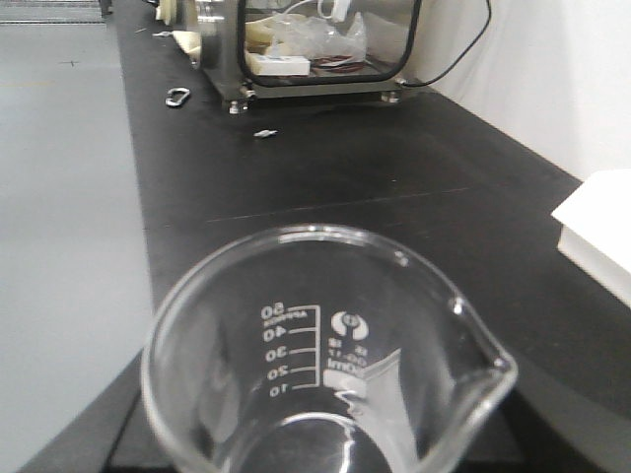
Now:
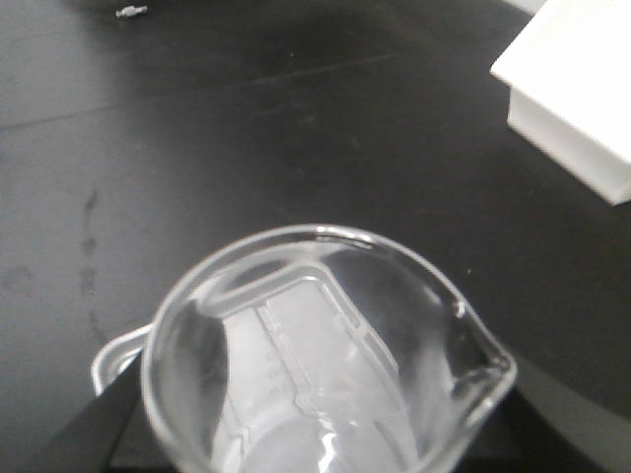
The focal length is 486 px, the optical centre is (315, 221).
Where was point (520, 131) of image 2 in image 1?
[568, 256]
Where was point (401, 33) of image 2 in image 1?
[467, 172]
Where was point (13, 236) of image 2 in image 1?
hidden
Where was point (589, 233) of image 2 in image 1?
[620, 327]
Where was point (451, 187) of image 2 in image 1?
[529, 290]
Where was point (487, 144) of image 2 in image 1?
[546, 262]
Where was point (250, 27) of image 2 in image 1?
[357, 155]
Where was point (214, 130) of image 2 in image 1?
hidden
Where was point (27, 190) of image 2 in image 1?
hidden
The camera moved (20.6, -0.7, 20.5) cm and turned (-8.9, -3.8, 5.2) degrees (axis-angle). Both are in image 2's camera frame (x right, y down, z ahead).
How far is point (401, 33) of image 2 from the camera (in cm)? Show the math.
In image 1: (467, 172)
Lens distortion: small
Without the rotation = (467, 172) rotated by (8.9, 3.8, -5.2) degrees = (500, 76)
Shift in x = 500 - 401 = 99 px
Pixels from centre = 500 - 315 = 185 px
Depth = (focal length * move right - pixels from centre * move ahead) / shift = (486 * 20.6 - 185 * 20.5) / 99 = (10011.6 - 3792.5) / 99 = 6219.1 / 99 = 62.8 cm
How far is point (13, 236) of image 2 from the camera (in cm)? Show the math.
In image 1: hidden, so can't triangulate
Depth ≈ 37.3 cm
